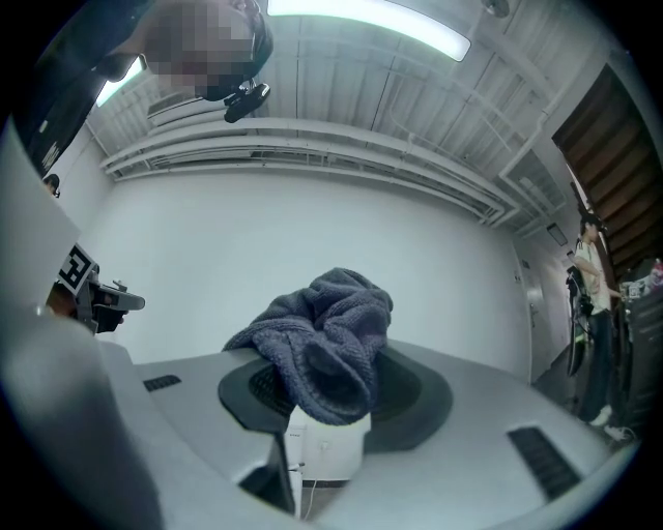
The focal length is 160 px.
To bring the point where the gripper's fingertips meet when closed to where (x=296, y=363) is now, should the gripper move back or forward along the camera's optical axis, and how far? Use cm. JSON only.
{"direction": "back", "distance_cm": 3.8}

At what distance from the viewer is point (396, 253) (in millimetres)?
1170

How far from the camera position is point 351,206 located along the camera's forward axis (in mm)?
1296

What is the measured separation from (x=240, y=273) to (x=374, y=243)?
3.266 feet

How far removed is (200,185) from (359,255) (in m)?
1.74

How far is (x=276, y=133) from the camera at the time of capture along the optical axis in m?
1.08

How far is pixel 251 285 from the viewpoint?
0.94m

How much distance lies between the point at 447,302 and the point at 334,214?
1.16 meters

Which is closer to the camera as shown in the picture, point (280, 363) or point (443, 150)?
point (280, 363)

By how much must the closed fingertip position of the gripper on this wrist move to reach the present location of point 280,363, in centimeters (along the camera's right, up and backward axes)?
(-2.0, 0.2, 4.0)

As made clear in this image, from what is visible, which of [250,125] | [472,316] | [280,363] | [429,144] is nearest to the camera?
[280,363]

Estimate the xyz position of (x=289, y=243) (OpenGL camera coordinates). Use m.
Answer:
(-0.327, 0.121, -1.090)

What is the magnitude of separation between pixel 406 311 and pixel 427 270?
396 millimetres

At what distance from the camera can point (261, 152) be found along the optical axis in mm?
1306

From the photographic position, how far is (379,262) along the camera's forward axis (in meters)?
1.12

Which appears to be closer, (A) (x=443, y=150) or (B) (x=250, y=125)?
(B) (x=250, y=125)

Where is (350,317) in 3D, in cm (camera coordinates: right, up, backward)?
(0.9, -3.2, -8.4)

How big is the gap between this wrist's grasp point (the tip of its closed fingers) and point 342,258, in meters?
0.99

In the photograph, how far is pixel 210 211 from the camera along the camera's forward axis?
111.7 cm

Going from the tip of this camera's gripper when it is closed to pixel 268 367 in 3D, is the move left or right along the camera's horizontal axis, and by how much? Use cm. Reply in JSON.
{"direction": "left", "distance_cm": 2.5}

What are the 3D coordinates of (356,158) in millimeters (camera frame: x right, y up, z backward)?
(203, 942, -1280)

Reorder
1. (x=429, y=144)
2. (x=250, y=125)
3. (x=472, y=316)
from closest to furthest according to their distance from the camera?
(x=250, y=125)
(x=472, y=316)
(x=429, y=144)

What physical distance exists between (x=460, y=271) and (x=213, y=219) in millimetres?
2211

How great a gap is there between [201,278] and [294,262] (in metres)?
0.70

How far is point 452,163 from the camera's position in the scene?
101.9cm

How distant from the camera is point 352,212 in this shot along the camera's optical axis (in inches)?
50.01
